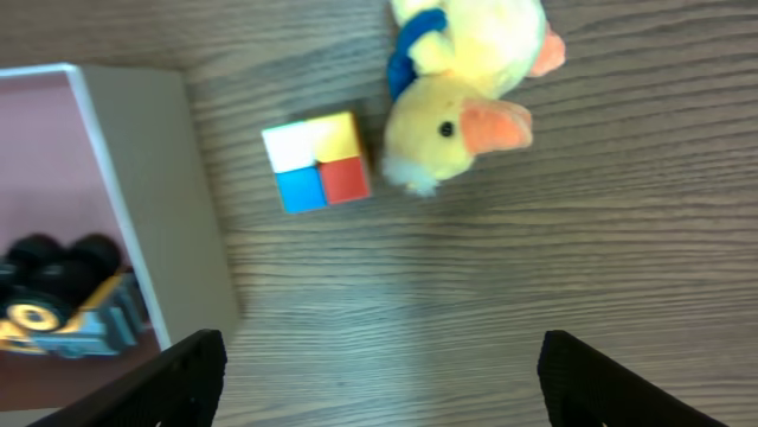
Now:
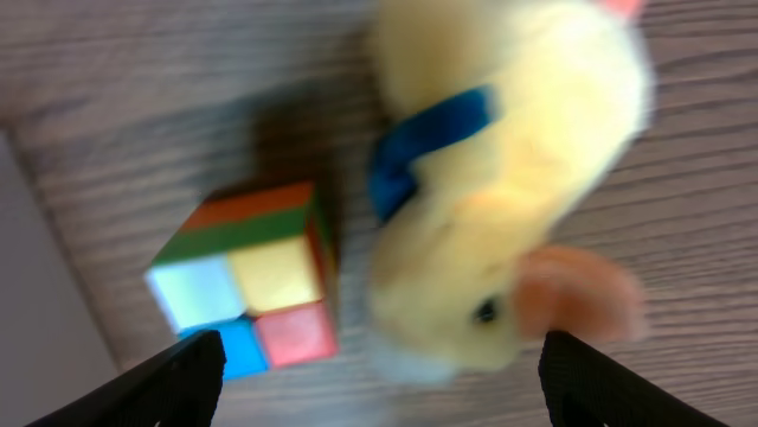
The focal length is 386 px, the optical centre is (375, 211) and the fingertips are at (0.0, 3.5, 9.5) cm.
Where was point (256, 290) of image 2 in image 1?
[321, 147]
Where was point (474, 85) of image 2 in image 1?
[436, 10]
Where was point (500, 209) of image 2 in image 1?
[454, 76]
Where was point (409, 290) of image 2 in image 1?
[404, 119]
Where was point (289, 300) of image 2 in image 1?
[340, 155]
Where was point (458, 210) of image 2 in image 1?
[433, 78]
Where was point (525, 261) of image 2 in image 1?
[467, 102]
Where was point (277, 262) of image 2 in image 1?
[335, 129]
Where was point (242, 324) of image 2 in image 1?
[311, 169]
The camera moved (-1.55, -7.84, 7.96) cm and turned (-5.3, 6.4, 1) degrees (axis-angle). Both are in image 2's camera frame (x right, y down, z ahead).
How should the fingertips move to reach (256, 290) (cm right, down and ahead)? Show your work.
Same point in image 1: (321, 147)
Lens distortion: small
With the camera's turn undone = (321, 147) rotated by (5.3, -6.4, -1) degrees = (273, 109)
Parallax in y = 109 - 290 = -181 px
Pixels from centre = 109 - 211 = -102 px
Depth = (focal length * move down - pixels from centre * move ahead) / parallax = (386 * (-7.84) - (-102) * 7.96) / (-181) = (-3026.24 - (-811.92)) / (-181) = -2214.32 / (-181) = 12.2 cm
Right of the camera = (x - centre x) * depth / focal length = (256 - 375) * 12.2 / 386 = -3.8 cm
Down from the camera = (y - centre y) * depth / focal length = (290 - 211) * 12.2 / 386 = 2.5 cm
Offset = (right, down, depth) - fingertips = (-3.8, 2.5, 12.2) - (0.0, 3.5, 9.5) = (-3.8, -1.0, 2.7) cm
Between the fingers? no
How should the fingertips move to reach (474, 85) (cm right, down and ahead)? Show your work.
Same point in image 1: (436, 10)
Lens distortion: small
With the camera's turn undone = (436, 10) rotated by (5.3, -6.4, -1) degrees = (391, -36)
Parallax in y = -36 - 85 = -121 px
Pixels from centre = -36 - 211 = -247 px
Depth = (focal length * move down - pixels from centre * move ahead) / parallax = (386 * (-7.84) - (-247) * 7.96) / (-121) = (-3026.24 - (-1966.12)) / (-121) = -1060.12 / (-121) = 8.8 cm
Right of the camera = (x - centre x) * depth / focal length = (474 - 375) * 8.8 / 386 = 2.3 cm
Down from the camera = (y - centre y) * depth / focal length = (85 - 211) * 8.8 / 386 = -2.9 cm
Offset = (right, down, depth) - fingertips = (2.3, -2.9, 8.8) - (0.0, 3.5, 9.5) = (2.3, -6.4, -0.7) cm
Between the fingers? no
